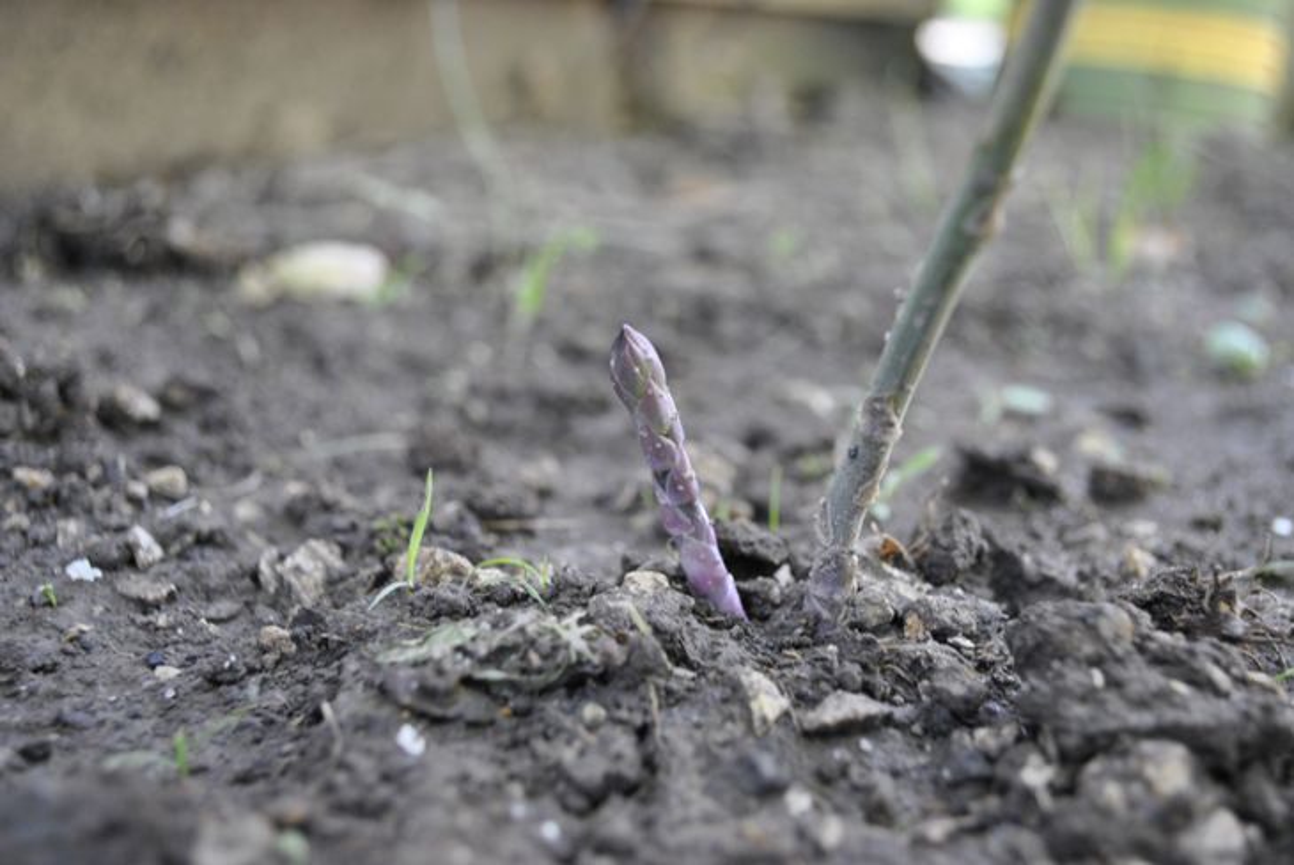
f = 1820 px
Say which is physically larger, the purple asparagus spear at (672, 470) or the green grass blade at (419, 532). purple asparagus spear
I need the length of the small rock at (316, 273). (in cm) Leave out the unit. 6.1
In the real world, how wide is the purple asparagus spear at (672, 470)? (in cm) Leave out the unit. 0.9
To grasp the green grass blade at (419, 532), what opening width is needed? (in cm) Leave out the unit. 0.3
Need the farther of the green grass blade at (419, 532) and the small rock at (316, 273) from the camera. small rock
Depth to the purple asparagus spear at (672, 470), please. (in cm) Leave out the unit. 45.3
